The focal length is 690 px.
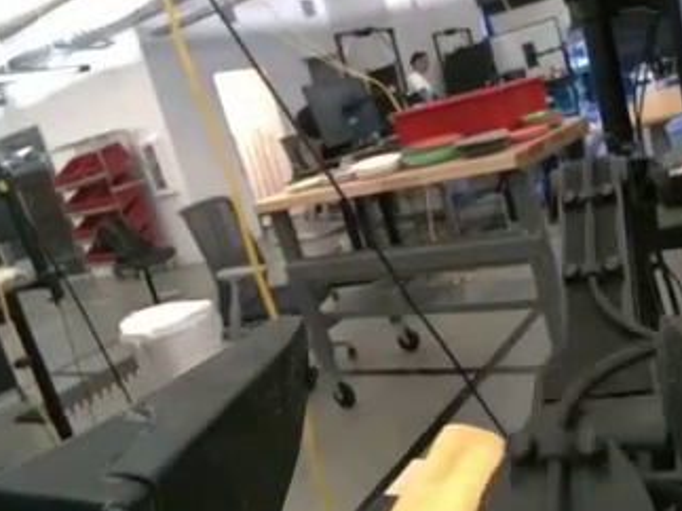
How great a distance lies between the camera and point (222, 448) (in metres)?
0.071

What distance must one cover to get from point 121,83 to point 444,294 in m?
3.430

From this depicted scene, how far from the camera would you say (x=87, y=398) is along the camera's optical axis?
3.675 meters

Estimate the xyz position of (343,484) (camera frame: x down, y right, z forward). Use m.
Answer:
(0.891, 0.017, 2.720)

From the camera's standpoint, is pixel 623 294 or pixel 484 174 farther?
pixel 484 174

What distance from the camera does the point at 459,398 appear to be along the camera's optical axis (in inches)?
124.36

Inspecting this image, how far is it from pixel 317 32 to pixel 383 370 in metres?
3.059

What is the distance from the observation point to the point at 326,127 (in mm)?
4794

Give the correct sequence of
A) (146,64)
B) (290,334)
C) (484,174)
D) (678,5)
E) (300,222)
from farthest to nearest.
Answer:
(146,64) > (300,222) > (484,174) > (678,5) > (290,334)

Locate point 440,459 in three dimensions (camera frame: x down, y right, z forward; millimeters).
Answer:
(276, 136, 928)

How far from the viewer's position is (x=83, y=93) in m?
5.328

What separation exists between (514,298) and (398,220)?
796 millimetres

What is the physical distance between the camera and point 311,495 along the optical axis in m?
2.714

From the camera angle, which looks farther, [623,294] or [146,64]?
[146,64]

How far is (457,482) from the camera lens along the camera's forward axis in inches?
33.80

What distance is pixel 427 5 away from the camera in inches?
219.20

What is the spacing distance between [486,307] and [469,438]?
1950 millimetres

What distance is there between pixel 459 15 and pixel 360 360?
3.190 metres

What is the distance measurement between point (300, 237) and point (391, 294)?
52.4cm

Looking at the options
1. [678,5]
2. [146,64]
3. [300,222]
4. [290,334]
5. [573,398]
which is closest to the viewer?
[290,334]

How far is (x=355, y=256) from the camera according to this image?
10.228 ft

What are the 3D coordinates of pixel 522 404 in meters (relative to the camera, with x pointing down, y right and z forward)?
(0.636, 0.777, 2.871)

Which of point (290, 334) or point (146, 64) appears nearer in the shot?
point (290, 334)
